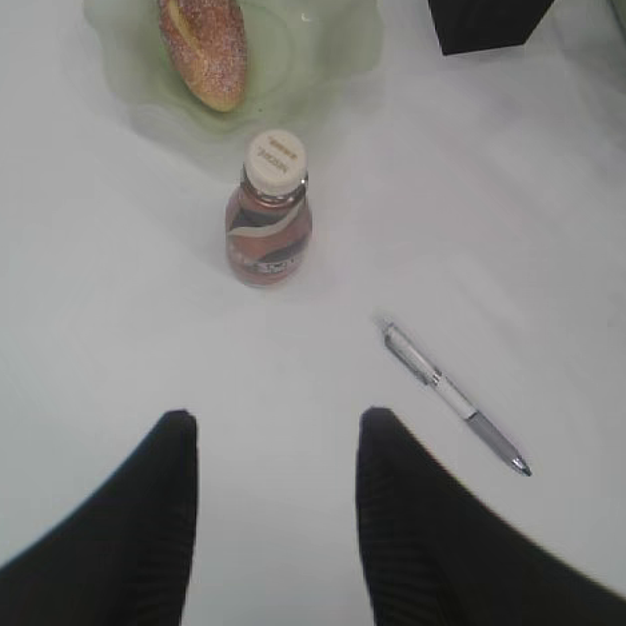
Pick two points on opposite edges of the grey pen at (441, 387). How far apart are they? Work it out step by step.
Physical size ≈ 14.6 cm
Edge pixels: (376, 321), (528, 475)
Size in the image = √((528 - 376)² + (475 - 321)²) = 216 px
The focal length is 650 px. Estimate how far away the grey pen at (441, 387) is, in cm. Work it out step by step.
Distance = focal length · physical size / size in the image = 650 · 14.6 / 216 = 43.9 cm
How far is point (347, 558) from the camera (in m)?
0.439
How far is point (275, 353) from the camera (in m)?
0.473
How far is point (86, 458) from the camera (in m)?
0.449
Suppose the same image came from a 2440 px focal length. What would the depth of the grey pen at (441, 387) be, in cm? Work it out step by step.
Distance = focal length · physical size / size in the image = 2440 · 14.6 / 216 = 164.9 cm
